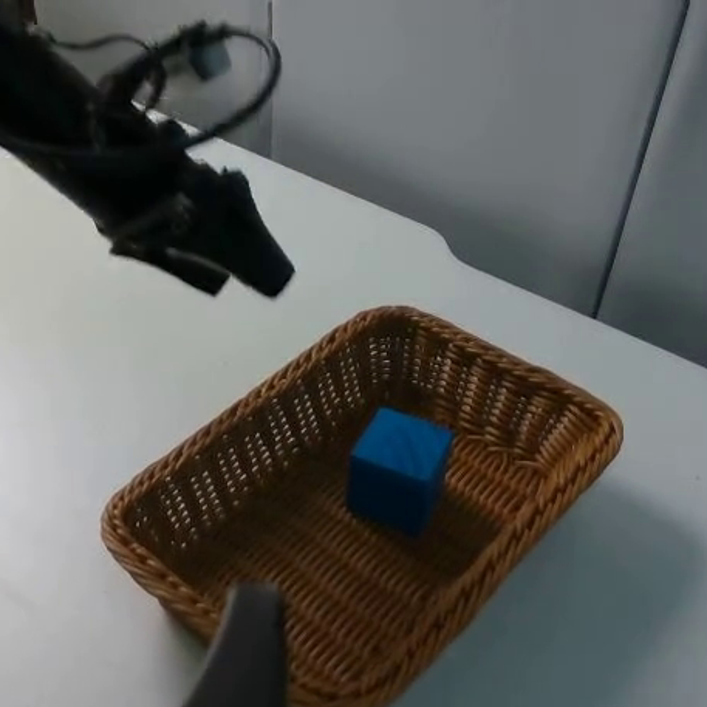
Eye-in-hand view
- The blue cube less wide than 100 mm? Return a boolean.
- true
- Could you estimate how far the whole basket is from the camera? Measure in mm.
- 588 mm
